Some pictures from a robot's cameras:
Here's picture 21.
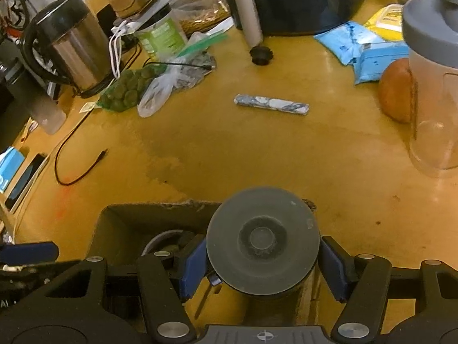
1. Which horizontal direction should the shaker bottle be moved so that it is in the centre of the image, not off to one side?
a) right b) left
a
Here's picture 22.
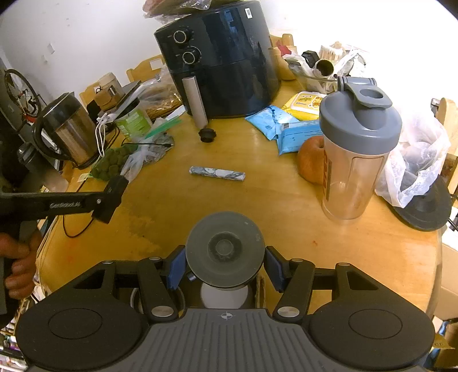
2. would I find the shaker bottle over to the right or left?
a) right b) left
a
